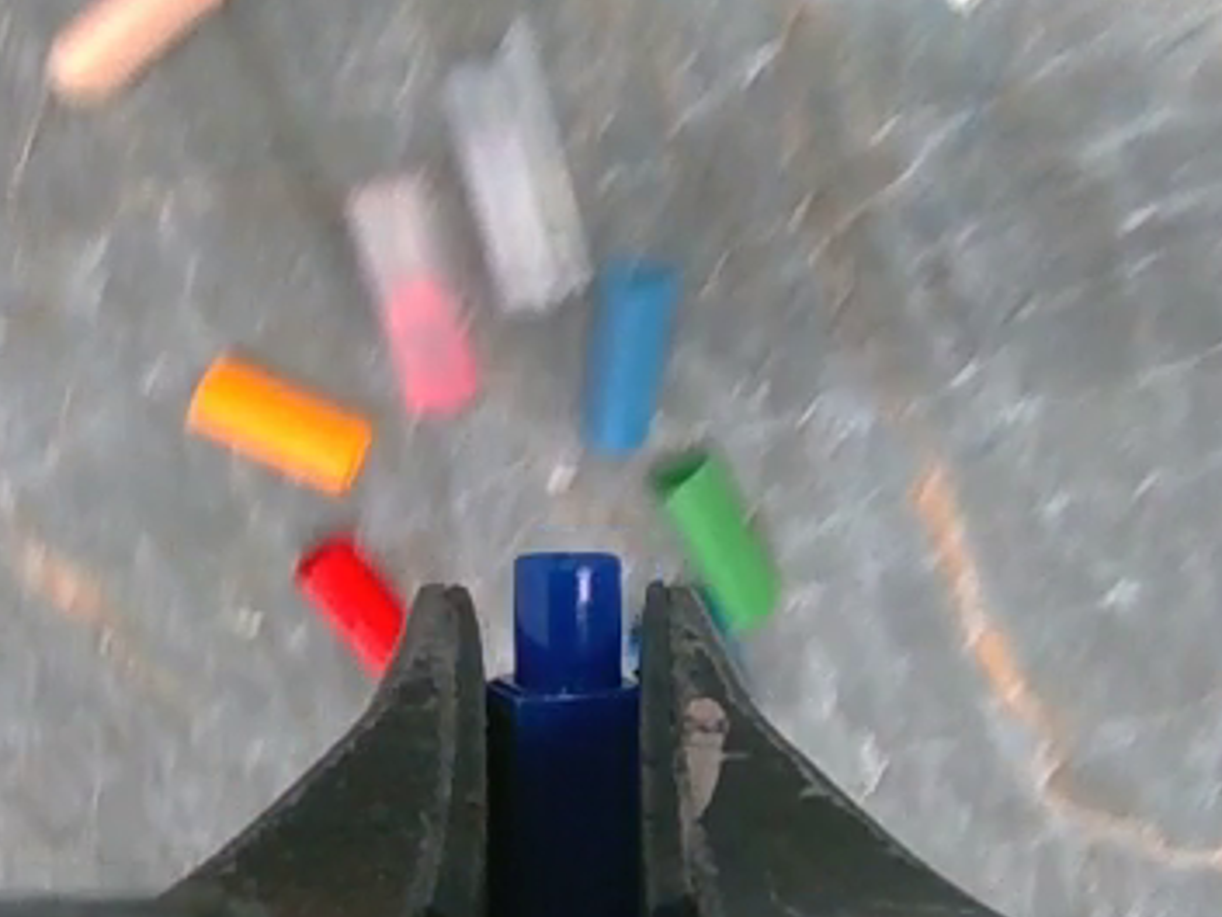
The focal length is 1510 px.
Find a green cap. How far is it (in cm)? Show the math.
Pixel: (699, 498)
Opposite edges: (680, 459), (760, 621)
Size in the image = √((760 − 680)² + (621 − 459)²) = 181 px
Real size ≈ 3.3 cm
Depth = focal length × real size / size in the image = 1510 × 3.3 / 181 = 27.5 cm
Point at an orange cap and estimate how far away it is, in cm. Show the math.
Pixel: (251, 411)
Opposite edges: (200, 389), (361, 462)
Size in the image = √((361 − 200)² + (462 − 389)²) = 177 px
Real size ≈ 3.1 cm
Depth = focal length × real size / size in the image = 1510 × 3.1 / 177 = 26.4 cm
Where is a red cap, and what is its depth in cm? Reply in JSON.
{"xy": [341, 578], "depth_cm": 27.5}
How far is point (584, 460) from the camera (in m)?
0.27
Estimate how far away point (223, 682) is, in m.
0.30
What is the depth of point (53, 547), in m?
0.29
